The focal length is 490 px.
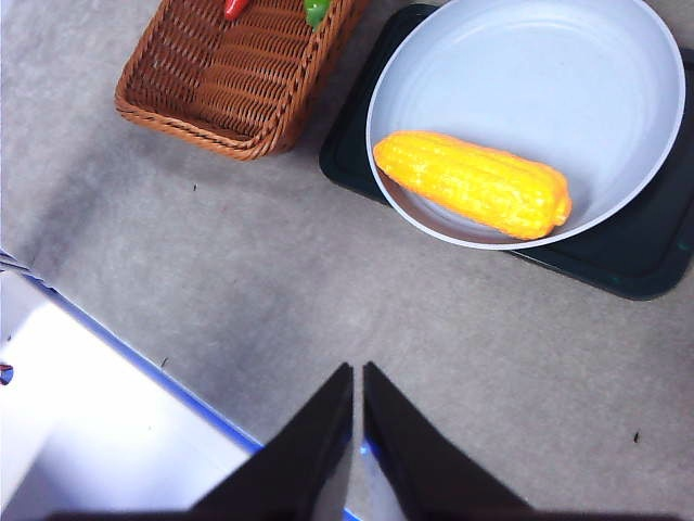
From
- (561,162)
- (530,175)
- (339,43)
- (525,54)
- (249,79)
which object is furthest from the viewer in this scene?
(249,79)

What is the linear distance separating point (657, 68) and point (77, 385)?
50.5 cm

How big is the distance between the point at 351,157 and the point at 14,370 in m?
0.38

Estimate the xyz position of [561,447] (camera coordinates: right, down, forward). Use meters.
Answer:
(0.119, 0.109, 0.284)

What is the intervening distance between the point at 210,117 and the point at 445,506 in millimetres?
444

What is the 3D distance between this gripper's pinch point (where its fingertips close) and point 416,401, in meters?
0.21

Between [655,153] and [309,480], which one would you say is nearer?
[309,480]

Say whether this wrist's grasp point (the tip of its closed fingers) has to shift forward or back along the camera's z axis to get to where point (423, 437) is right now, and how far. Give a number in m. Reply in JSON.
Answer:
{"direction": "back", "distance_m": 0.041}

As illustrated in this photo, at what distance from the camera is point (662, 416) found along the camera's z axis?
26.9 centimetres

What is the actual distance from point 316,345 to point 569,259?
18.2 centimetres

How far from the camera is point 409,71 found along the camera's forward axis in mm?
369

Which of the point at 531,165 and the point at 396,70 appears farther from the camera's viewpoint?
the point at 396,70

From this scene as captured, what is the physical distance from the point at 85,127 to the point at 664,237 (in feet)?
1.80

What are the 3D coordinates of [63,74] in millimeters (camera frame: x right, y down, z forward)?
(-344, -218, 578)

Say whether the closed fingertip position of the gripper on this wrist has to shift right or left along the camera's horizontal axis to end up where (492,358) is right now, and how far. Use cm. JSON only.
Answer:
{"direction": "right", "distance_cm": 8.6}

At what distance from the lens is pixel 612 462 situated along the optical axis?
0.893 feet

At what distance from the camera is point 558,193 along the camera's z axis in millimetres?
277

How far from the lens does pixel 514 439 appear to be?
11.59 inches

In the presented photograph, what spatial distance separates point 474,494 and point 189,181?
0.43 metres

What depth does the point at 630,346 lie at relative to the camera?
0.28 meters

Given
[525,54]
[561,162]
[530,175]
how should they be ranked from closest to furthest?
[530,175], [561,162], [525,54]

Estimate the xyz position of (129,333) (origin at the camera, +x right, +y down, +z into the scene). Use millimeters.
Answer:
(-198, 65, 430)

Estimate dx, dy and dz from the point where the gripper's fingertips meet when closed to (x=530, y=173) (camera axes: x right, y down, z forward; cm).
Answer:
(9.9, -7.9, 15.7)

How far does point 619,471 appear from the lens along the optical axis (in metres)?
0.27

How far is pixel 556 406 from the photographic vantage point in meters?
0.29

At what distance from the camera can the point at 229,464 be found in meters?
0.36

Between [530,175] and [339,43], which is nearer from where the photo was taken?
[530,175]
